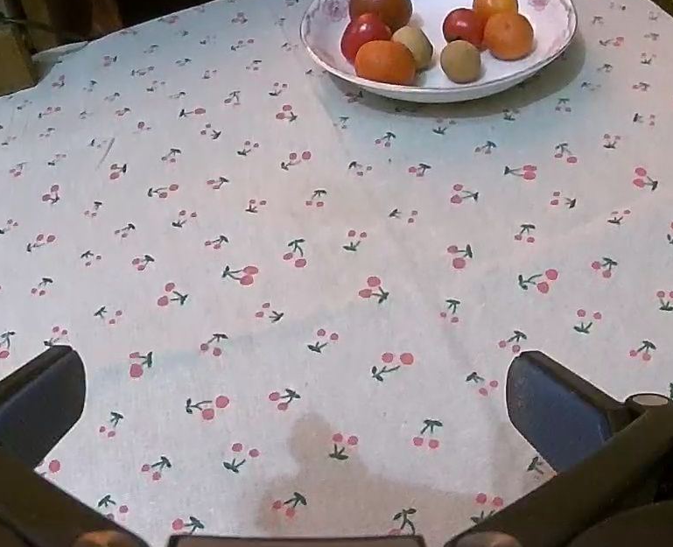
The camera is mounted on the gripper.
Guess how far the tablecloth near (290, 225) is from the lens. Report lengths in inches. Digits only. 13.2
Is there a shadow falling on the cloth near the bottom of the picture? Yes, a soft dark shadow falls on the cloth near the bottom.
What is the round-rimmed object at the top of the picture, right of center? It is a white dish with a pinkish pattern near its rim.
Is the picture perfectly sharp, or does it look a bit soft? The picture looks a bit soft, with little fine detail.
